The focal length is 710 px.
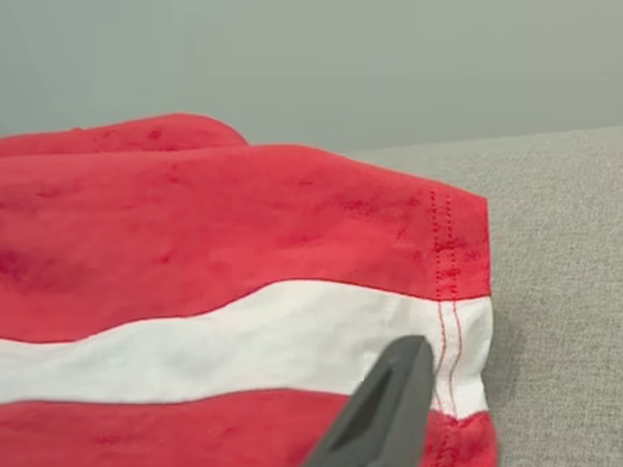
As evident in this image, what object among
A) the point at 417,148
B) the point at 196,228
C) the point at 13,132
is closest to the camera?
the point at 196,228

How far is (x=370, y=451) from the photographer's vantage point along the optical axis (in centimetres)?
8.6

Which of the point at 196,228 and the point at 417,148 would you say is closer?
the point at 196,228

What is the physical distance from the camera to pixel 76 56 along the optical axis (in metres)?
1.063

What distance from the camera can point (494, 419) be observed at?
23.4 cm

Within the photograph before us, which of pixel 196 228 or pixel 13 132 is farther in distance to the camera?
pixel 13 132

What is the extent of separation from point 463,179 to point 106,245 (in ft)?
0.713

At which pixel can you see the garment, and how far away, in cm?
(119, 386), 22.0 cm

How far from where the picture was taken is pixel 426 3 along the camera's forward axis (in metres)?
0.802

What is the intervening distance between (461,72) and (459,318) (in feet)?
2.113

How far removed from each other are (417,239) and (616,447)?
0.096 metres

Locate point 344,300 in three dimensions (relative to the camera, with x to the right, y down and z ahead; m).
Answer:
(0.010, 0.021, 0.226)

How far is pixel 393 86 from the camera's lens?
0.875 m

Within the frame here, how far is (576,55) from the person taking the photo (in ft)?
2.464

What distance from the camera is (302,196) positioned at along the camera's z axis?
0.255 m

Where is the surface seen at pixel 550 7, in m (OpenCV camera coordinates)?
(0.248, -0.243, 0.739)

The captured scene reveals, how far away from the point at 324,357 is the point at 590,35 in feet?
2.117

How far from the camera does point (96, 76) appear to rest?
1.068 metres
